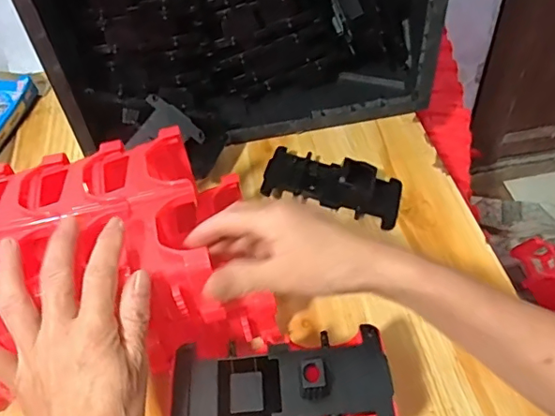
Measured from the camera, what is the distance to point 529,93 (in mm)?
1161

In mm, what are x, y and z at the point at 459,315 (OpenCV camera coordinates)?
(117, 69, 334)

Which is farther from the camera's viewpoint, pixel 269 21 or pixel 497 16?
pixel 497 16

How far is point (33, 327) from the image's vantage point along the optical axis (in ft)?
1.050

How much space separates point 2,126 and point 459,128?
640 mm

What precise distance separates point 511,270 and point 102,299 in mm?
992

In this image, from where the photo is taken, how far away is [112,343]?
0.314m

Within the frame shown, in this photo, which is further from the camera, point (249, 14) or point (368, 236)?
point (249, 14)

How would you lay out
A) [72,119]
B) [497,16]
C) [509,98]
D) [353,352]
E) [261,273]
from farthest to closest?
[509,98], [497,16], [72,119], [353,352], [261,273]

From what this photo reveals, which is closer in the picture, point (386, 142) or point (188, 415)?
point (188, 415)

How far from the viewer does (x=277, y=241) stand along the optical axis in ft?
1.133

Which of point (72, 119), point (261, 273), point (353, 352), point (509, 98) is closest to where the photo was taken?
point (261, 273)

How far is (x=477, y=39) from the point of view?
1.019 m

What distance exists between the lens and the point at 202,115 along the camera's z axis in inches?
23.29

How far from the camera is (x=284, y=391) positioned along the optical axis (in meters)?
0.358

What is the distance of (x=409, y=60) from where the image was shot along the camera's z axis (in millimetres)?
669

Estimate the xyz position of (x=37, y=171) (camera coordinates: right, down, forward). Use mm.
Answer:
(-194, -29, 423)

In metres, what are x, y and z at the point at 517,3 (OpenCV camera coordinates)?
(0.446, -0.381, 0.974)

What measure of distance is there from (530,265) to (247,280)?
0.924 meters

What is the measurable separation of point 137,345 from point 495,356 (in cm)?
23.1

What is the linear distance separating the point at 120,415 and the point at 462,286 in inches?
8.72

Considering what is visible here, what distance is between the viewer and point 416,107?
0.655 metres

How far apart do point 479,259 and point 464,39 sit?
25.84 inches
